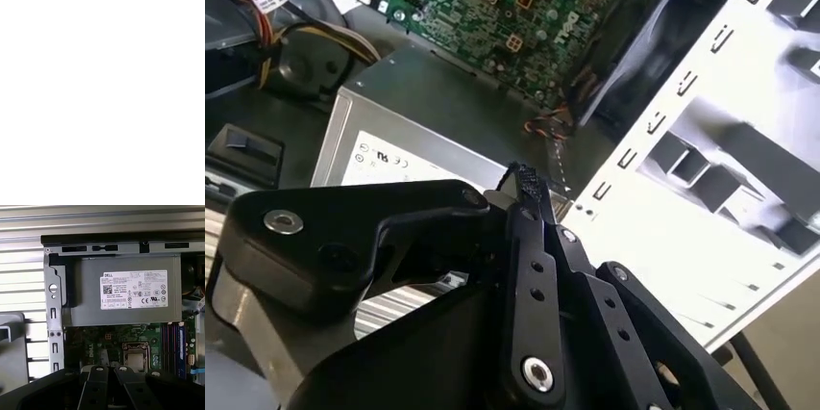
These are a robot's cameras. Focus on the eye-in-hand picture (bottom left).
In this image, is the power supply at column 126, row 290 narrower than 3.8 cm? no
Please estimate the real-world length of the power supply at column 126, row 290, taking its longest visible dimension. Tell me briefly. close to 12.2 cm
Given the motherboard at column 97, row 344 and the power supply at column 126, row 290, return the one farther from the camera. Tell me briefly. The motherboard, by depth.
